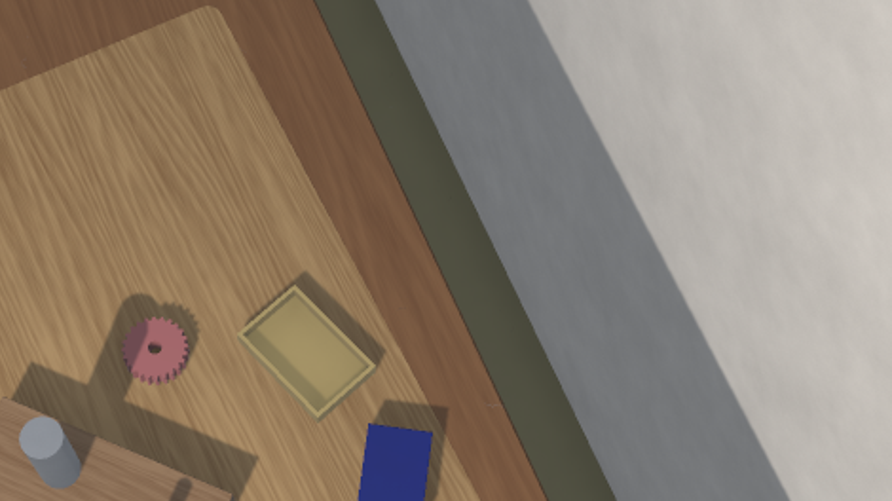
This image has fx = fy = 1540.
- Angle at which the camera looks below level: 66 degrees
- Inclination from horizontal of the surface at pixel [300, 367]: 0 degrees
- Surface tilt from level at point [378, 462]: 0 degrees
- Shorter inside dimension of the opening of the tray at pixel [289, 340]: 0.047 meters
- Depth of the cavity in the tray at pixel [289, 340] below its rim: 0.011 meters
